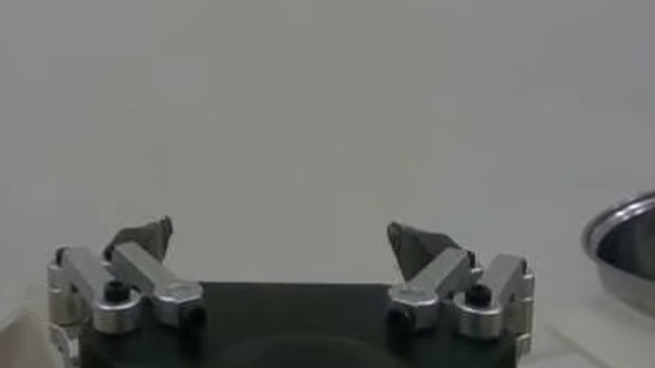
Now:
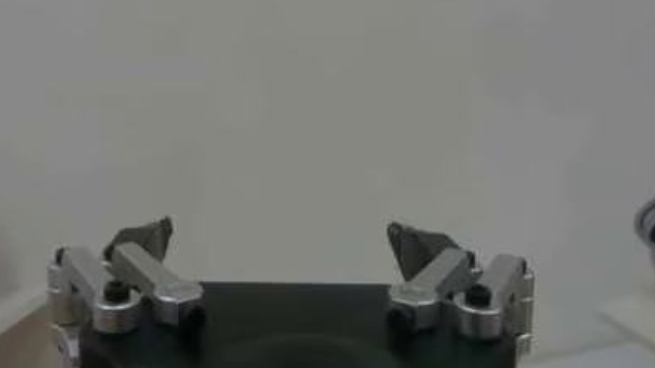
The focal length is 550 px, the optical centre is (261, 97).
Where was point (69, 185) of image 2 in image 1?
[37, 203]
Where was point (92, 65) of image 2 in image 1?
[60, 82]
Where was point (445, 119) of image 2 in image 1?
[410, 132]
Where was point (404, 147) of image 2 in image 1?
[370, 161]
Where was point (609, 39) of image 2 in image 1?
[565, 54]
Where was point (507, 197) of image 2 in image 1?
[470, 208]
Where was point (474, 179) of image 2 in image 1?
[438, 191]
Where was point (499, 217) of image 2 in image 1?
[462, 228]
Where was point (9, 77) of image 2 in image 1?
out of view
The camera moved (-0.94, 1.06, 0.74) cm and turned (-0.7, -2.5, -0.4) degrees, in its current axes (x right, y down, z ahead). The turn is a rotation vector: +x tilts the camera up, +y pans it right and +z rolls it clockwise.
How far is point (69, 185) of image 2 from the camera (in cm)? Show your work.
Same point in image 1: (37, 203)
Lens distortion: small
Without the rotation = (37, 203) rotated by (0.7, 2.5, 0.4) degrees = (64, 193)
Parallax in y = 193 - 185 = 8 px, too small to triangulate
Estimated depth: about 69.5 cm
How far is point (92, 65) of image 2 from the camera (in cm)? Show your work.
Same point in image 1: (60, 82)
Lens distortion: small
Without the rotation = (60, 82) rotated by (0.7, 2.5, 0.4) degrees = (87, 74)
Parallax in y = 74 - 65 = 9 px, too small to triangulate
Estimated depth: about 68.9 cm
